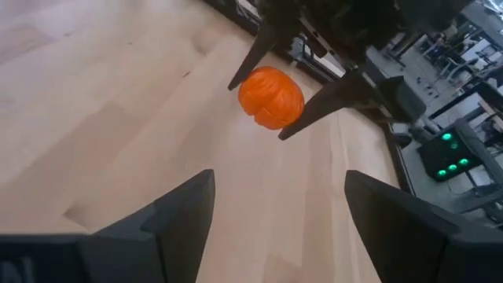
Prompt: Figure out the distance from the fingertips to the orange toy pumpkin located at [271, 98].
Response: about 97 millimetres

